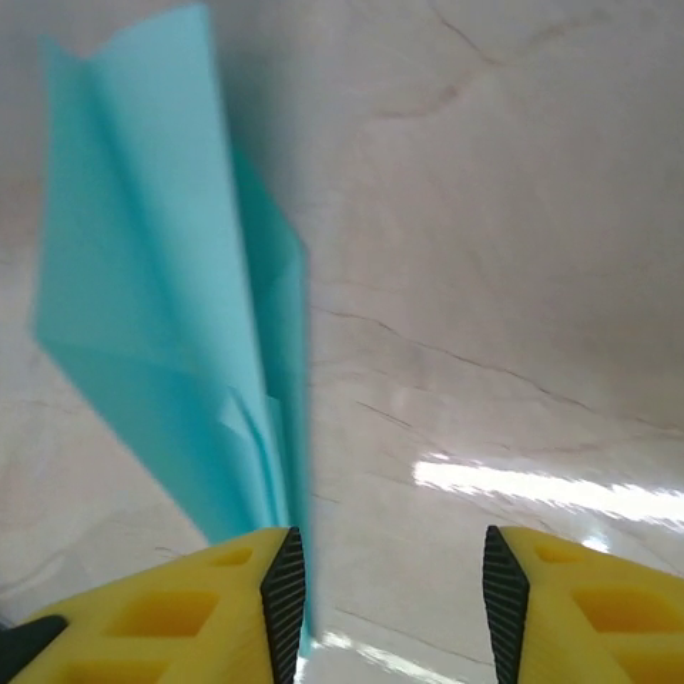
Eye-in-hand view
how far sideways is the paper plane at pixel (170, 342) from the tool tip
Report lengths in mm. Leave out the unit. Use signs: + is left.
+66
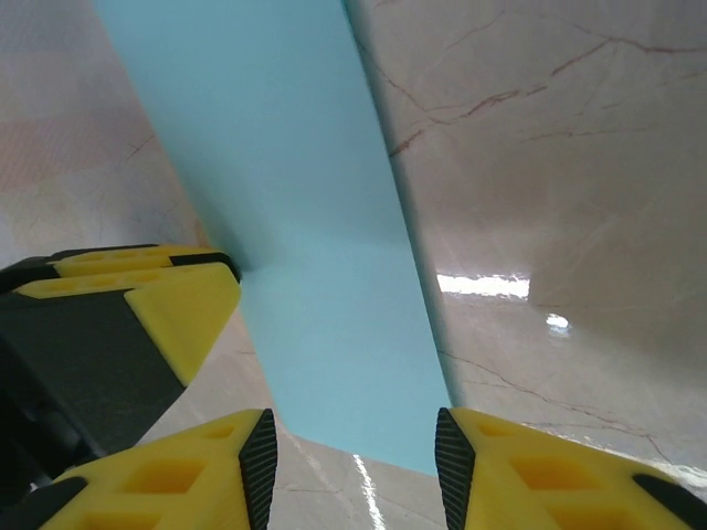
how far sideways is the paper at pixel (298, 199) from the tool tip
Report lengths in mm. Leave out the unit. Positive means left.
+17
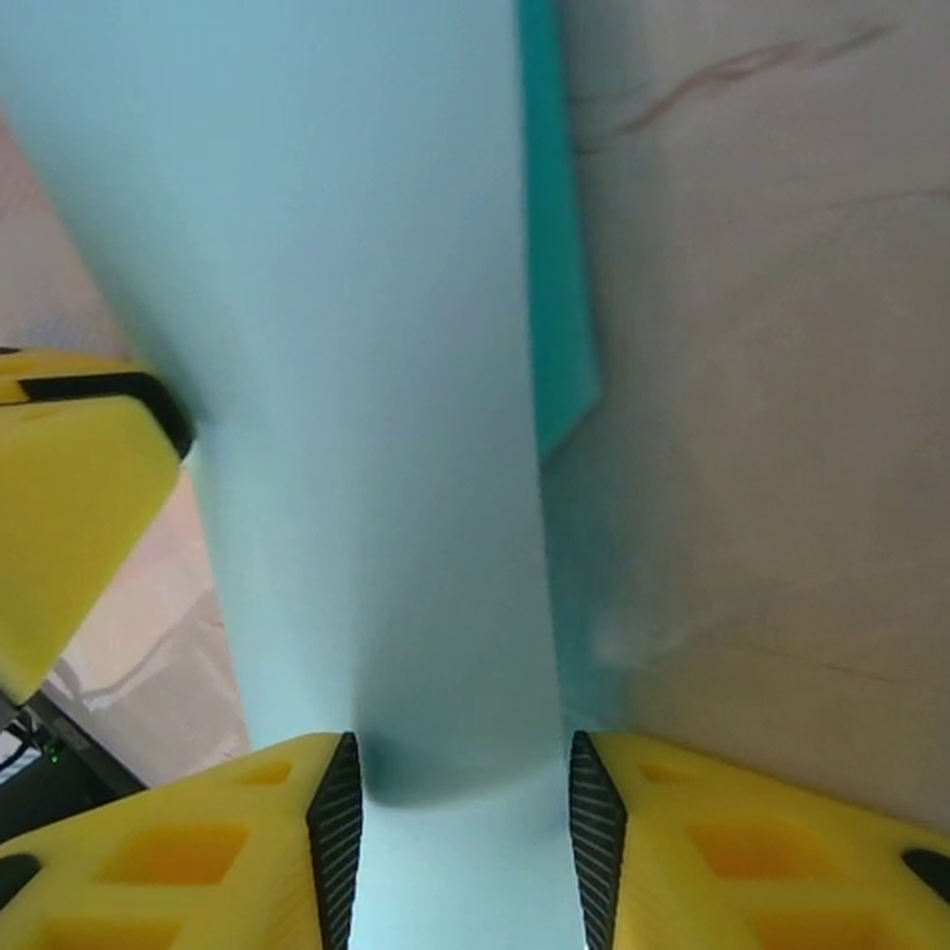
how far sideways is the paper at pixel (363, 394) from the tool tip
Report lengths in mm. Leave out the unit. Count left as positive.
+12
